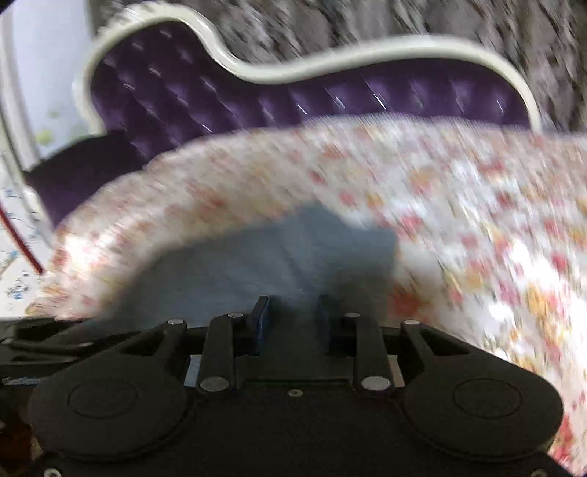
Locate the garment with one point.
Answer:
(257,257)

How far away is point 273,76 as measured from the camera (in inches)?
23.25

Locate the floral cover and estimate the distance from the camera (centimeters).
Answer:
[477, 220], 21.5 centimeters

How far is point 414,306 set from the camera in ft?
0.52

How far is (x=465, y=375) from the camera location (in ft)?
0.17

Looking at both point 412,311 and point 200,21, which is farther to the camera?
point 200,21

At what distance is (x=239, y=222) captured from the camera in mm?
297

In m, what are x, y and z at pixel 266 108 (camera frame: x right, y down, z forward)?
(-0.077, -0.330, 0.622)

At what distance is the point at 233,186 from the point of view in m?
0.39

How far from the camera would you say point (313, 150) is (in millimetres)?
432

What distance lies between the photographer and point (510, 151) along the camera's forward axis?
0.33 metres

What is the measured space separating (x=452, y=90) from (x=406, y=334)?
56.8cm

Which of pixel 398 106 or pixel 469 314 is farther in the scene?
pixel 398 106

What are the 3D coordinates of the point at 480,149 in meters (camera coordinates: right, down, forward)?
(0.291, -0.146, 0.347)

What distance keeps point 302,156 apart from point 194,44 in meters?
0.52

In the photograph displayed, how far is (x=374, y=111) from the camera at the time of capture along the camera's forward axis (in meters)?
0.53

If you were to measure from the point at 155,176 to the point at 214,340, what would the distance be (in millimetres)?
570

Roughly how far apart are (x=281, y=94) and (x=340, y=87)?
14.9 cm
